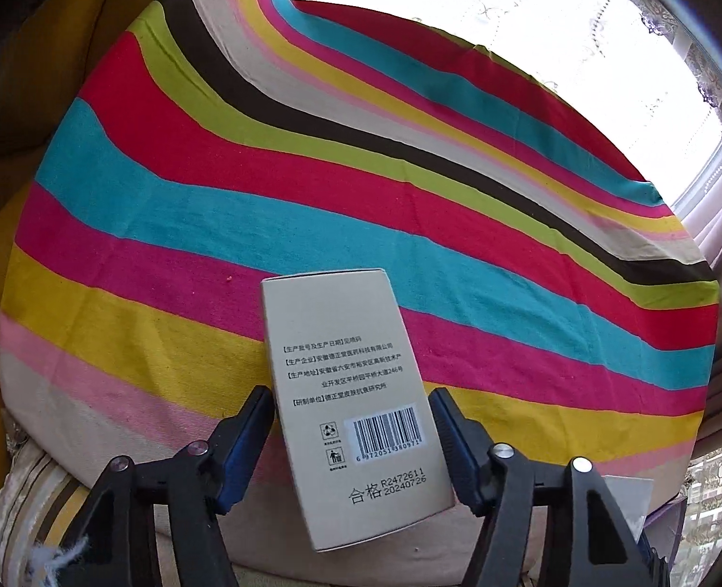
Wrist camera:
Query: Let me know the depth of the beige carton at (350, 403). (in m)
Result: The beige carton at (350, 403) sits about 0.090 m away.
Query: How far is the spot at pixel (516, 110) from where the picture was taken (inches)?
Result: About 14.9 in.
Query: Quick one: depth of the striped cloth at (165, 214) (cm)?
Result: Around 17.4 cm.
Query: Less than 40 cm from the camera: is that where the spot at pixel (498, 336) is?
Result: yes
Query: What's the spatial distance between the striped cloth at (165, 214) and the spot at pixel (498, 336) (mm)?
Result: About 253 mm, straight-line.
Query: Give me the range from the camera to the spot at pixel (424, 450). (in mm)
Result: Approximately 85 mm.
